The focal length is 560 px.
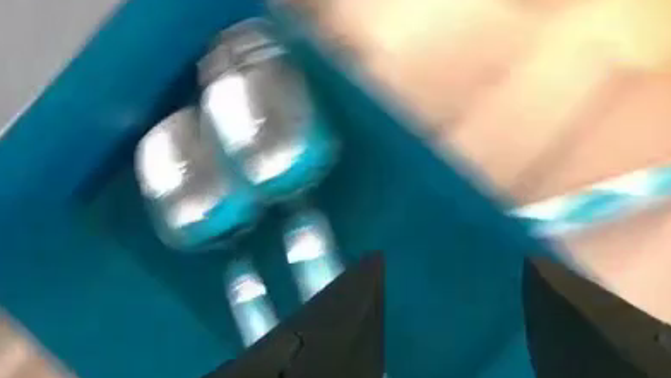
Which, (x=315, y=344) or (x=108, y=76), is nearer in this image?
(x=315, y=344)

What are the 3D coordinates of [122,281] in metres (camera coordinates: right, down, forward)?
(-0.083, 0.037, 0.232)

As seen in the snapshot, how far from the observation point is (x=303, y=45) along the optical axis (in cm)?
18.8

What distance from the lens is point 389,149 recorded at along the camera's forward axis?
0.729 feet

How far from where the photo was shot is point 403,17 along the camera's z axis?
0.225 meters

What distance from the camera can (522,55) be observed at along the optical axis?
0.716ft

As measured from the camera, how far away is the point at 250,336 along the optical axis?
0.232 metres

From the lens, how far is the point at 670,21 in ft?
0.689

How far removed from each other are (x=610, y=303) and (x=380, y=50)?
0.167 metres

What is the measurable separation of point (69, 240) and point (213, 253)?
53 mm

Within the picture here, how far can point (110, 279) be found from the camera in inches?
9.02

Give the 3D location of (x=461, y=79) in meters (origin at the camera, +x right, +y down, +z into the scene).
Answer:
(0.052, -0.045, 0.222)

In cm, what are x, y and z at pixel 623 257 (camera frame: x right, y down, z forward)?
(11.7, 2.8, 21.3)

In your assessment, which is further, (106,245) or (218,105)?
(106,245)

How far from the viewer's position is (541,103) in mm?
217

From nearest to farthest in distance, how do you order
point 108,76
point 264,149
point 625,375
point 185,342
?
point 625,375 < point 108,76 < point 264,149 < point 185,342

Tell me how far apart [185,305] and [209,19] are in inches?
4.47

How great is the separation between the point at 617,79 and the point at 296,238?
14.5 cm

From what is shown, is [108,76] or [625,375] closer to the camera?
[625,375]

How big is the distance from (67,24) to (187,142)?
0.838m

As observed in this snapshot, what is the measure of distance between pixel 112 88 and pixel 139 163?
43 millimetres

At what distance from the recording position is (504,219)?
166mm

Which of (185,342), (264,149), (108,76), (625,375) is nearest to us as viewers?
(625,375)
